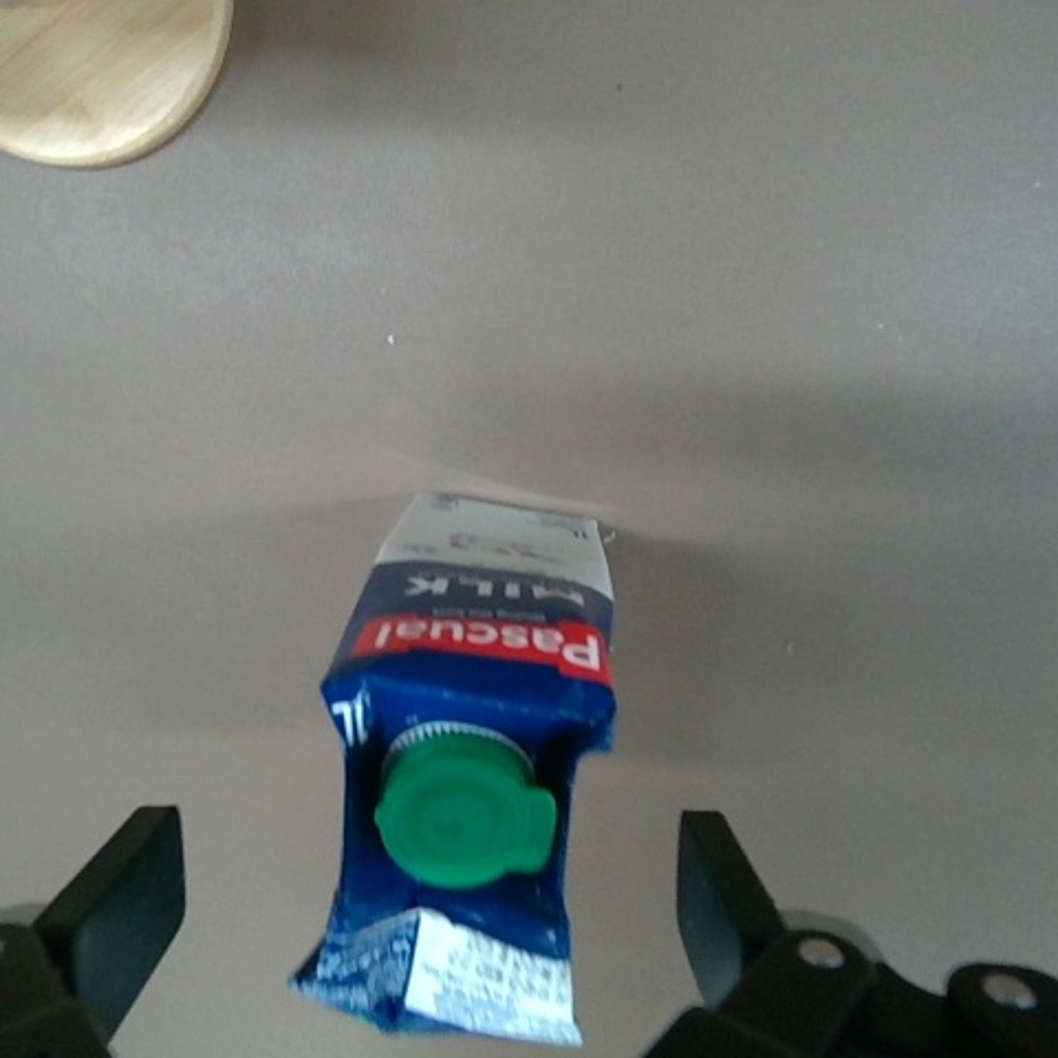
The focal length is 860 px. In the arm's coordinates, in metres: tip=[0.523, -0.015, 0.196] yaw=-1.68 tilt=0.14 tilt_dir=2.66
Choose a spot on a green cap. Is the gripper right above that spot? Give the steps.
Green cap: pixel (461, 810)
Where the gripper would land: (432, 846)
Offset right in the picture ≈ 0.006 m
Offset up in the picture ≈ 0.008 m
Picture right, in the arm's axes = (cos(yaw), sin(yaw)) = (cos(-1.68), sin(-1.68)) = (-0.109, -0.994)
Picture up, in the arm's axes = (-sin(yaw), cos(yaw)) = (0.994, -0.109)
Move = offset right × picture right + offset up × picture up = 0.006 × (-0.109, -0.994) + 0.008 × (0.994, -0.109) = (0.007, -0.007) m
New position = tip + move = (0.523, -0.015) + (0.007, -0.007) = (0.530, -0.022) m
Length of the move = √(0.007² + (-0.007)²) = 0.010 m
Lined up (within 0.02 m)? 0.010 < 0.02, so yes
